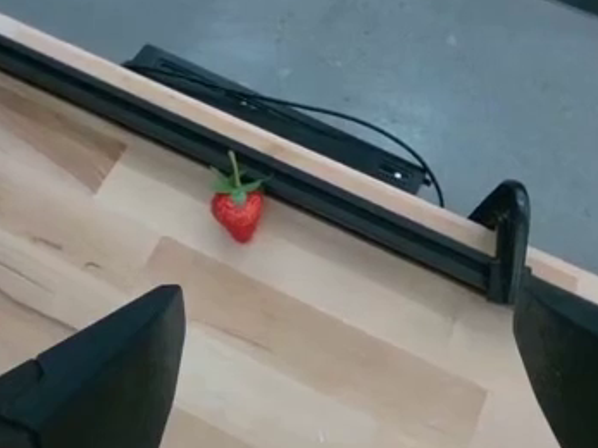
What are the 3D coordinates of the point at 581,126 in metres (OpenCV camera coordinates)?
(0.718, -0.248, 1.393)

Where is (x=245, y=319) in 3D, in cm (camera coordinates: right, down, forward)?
(-3.3, 5.9, 34.7)

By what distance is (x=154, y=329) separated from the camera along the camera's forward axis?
88 mm

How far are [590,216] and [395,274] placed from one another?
3.742 ft

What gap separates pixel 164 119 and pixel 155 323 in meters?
0.309

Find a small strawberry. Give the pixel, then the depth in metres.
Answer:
(238, 211), 0.341 metres

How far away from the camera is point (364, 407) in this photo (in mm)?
331

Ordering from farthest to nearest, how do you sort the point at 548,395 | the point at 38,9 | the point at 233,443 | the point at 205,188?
the point at 38,9 → the point at 205,188 → the point at 233,443 → the point at 548,395

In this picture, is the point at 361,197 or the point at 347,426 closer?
the point at 347,426

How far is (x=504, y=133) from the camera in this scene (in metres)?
1.379

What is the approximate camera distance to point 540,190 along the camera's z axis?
132.7 cm

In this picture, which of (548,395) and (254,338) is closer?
(548,395)

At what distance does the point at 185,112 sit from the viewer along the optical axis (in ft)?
1.249

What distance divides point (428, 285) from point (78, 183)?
9.41 inches

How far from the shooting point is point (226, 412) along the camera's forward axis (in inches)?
12.97

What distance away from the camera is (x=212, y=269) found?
0.357 m

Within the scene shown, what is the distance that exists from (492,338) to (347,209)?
120 millimetres

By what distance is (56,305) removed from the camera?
0.350m
